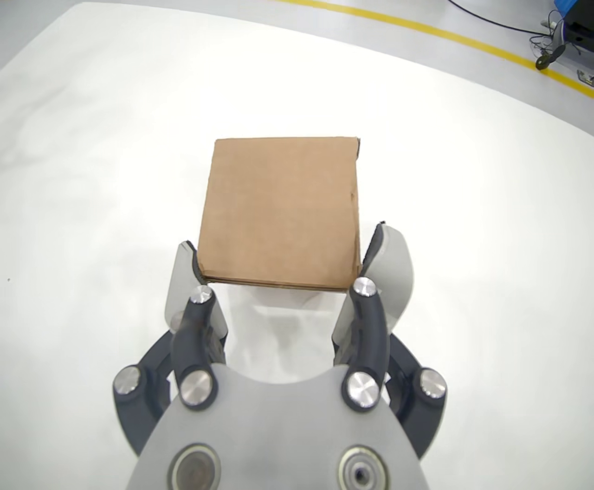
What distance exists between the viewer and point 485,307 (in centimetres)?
17.1

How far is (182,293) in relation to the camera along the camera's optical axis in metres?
0.096

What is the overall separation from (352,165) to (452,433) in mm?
203

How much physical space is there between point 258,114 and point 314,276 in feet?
0.711

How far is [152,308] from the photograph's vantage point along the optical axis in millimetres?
186

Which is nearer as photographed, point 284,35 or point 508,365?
point 508,365

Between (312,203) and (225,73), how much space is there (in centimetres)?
26.3

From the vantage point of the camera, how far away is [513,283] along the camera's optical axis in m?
0.175

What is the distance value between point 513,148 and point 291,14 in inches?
72.18

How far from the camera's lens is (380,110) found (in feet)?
0.791

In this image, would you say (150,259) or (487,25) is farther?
(487,25)

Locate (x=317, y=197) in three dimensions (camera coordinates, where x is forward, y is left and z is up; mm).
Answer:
(112, -12, 19)

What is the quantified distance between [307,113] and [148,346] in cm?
27.5

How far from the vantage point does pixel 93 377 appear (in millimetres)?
170

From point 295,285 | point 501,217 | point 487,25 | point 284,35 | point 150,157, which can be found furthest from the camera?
point 487,25

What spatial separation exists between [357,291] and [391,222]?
136mm

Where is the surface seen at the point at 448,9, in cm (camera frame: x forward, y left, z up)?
(137.7, -110.4, 158.8)

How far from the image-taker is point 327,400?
0.181 feet

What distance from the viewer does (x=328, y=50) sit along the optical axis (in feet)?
0.903

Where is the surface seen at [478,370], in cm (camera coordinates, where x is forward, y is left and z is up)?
(15.7, -14.3, -10.5)

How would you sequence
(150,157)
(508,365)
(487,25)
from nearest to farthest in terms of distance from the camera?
(508,365) → (150,157) → (487,25)

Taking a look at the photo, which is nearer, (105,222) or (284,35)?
(105,222)

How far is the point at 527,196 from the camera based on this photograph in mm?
200
